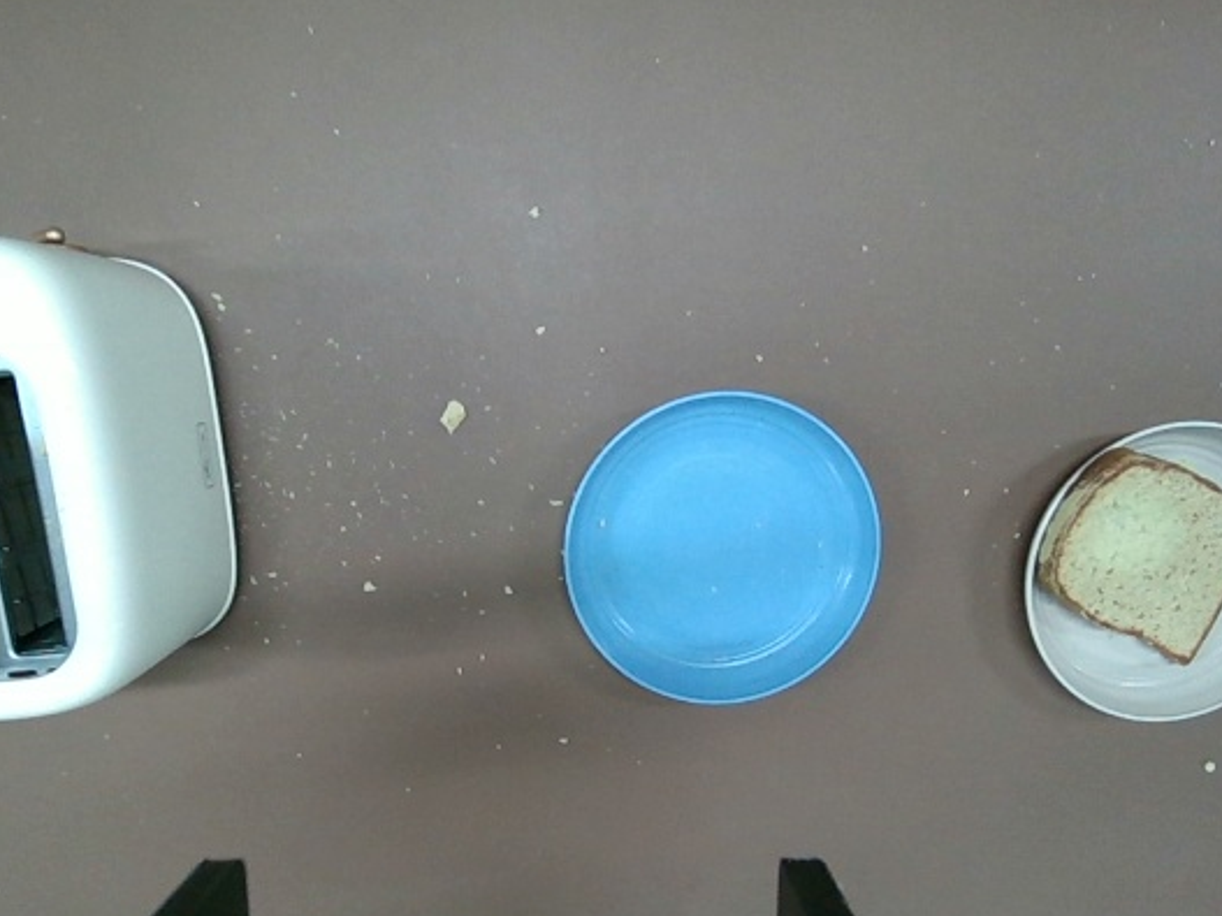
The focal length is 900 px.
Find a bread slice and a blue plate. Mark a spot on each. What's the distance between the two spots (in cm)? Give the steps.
Bread slice: at (1151, 546), depth ~ 56.4 cm
Blue plate: at (722, 527), depth ~ 57.9 cm
Gap across the image ~ 27.0 cm
Depth gap = 57.9 - 56.4 = 1.5 cm
Total distance = sqrt(gap across the image**2 + depth gap**2) = sqrt(27.0**2 + 1.5**2) = 27.0 cm
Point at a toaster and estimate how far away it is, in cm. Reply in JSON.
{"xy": [52, 360], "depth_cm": 39.5}
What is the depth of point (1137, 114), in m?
0.547
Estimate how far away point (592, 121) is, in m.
0.535
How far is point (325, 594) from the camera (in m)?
0.580
